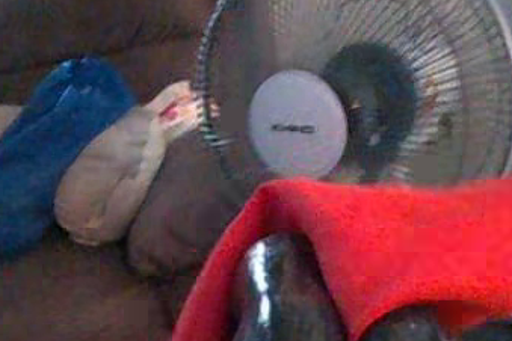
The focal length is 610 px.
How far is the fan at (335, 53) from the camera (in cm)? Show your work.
Actual span ≈ 30.6 cm
Edge pixels: (198, 60), (511, 45)
Span in the image = √((511 − 198)² + (60 − 45)²) = 313 px
Distance = focal length × actual span / span in the image = 610 × 30.6 / 313 = 59.6 cm
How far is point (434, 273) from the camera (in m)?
0.071
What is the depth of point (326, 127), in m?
0.524
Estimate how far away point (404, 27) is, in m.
0.565
